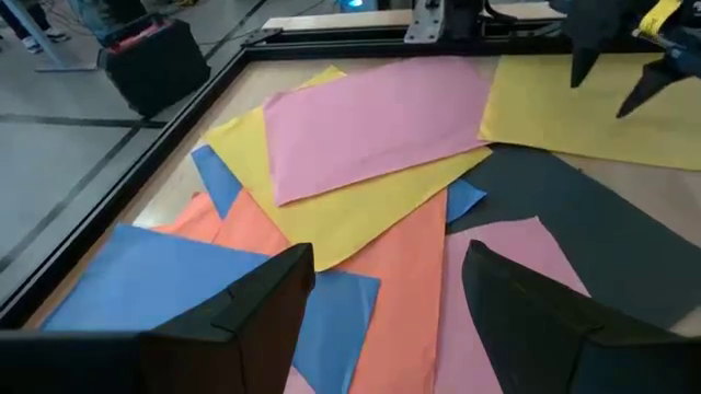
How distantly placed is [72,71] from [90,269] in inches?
128.62

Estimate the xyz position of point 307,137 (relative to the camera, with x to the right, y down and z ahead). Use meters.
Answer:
(-0.060, -0.082, 0.462)

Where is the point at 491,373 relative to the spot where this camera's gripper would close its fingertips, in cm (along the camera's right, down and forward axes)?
(8.7, 10.3, 13.8)

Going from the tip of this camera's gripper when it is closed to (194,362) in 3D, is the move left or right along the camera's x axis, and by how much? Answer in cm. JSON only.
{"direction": "left", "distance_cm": 3.0}

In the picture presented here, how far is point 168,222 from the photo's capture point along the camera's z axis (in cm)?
40.9

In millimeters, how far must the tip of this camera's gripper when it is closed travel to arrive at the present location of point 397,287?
201

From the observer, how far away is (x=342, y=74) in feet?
1.83

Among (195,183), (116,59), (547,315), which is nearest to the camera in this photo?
(547,315)

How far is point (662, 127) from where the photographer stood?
0.37 metres

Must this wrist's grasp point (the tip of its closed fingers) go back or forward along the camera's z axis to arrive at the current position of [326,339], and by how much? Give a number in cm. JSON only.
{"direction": "forward", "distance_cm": 17.4}

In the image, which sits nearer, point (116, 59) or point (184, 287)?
point (184, 287)

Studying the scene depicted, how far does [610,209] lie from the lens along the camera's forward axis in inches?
12.44

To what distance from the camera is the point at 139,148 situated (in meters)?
1.90

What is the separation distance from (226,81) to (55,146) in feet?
6.96

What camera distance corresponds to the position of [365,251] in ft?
1.08

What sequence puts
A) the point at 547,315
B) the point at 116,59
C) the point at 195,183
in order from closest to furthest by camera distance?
the point at 547,315, the point at 195,183, the point at 116,59

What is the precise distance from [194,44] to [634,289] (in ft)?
7.93

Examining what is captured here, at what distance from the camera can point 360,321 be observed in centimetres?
28.8

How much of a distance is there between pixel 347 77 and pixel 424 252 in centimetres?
33.8

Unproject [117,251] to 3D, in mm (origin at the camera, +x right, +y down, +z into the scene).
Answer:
(-262, 57, 391)

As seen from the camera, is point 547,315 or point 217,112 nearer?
point 547,315

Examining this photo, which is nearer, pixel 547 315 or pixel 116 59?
pixel 547 315

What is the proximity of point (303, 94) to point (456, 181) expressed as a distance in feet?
0.93

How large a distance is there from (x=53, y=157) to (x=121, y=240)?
2161 millimetres

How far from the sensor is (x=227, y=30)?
8.924ft

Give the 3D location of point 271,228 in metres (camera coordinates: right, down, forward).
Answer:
(-0.086, 0.029, 0.370)

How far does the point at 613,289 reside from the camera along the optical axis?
0.884ft
